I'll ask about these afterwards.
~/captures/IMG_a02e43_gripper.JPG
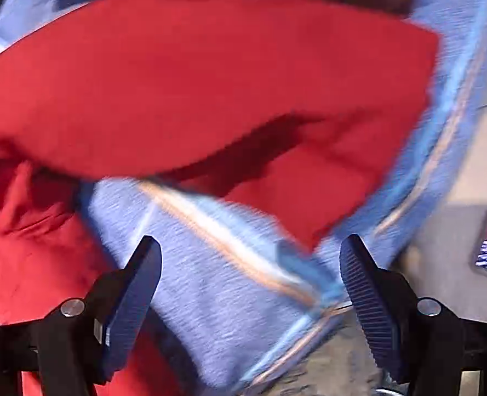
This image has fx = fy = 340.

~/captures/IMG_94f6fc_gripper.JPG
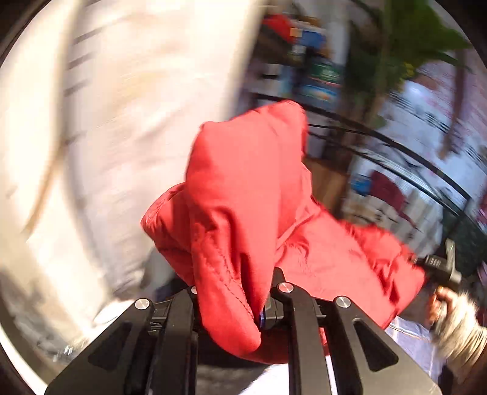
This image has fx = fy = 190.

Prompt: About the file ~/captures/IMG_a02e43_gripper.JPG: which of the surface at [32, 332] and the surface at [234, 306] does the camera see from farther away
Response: Of the surface at [32, 332] and the surface at [234, 306], the camera is farther from the surface at [234, 306].

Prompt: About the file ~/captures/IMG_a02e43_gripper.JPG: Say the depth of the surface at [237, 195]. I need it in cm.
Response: The picture puts the surface at [237, 195] at a depth of 22.1 centimetres.

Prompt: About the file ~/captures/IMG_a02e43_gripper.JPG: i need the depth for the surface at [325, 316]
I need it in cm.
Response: The surface at [325, 316] is at a depth of 22.0 centimetres.

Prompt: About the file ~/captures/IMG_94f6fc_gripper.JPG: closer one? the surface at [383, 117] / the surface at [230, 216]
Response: When the surface at [383, 117] and the surface at [230, 216] are compared by distance to the camera, the closer is the surface at [230, 216].

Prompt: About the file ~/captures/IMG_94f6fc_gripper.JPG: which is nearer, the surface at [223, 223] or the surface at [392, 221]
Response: In the depth comparison of the surface at [223, 223] and the surface at [392, 221], the closer one is the surface at [223, 223].

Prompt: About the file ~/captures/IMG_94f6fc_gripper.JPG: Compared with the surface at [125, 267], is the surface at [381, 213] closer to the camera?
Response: Nope

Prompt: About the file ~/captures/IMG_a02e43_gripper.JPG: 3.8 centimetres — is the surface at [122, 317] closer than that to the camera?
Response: Nope

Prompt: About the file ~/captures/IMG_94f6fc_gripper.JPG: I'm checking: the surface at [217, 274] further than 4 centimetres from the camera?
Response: Yep

